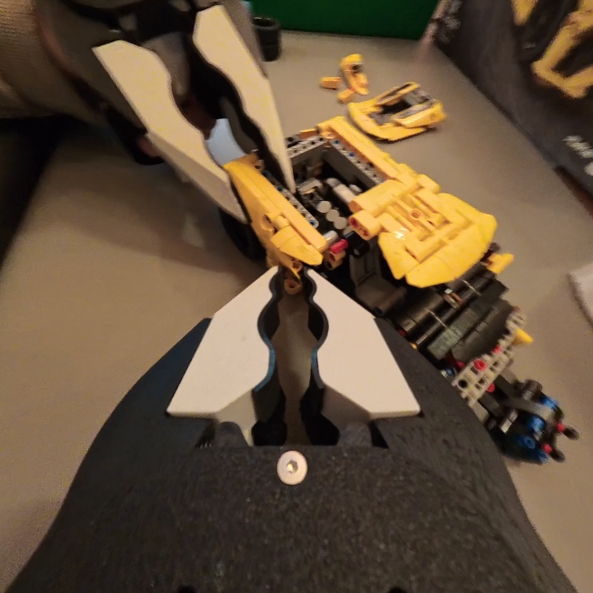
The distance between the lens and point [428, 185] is 14.0 centimeters.
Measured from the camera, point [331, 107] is 29.0 centimeters away.
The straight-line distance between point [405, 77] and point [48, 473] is 51.7 centimeters.
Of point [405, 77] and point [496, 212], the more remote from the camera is point [405, 77].
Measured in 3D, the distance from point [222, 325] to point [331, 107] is 31.2 centimeters.
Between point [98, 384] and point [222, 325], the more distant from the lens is point [98, 384].
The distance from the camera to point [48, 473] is 12.6 centimeters.
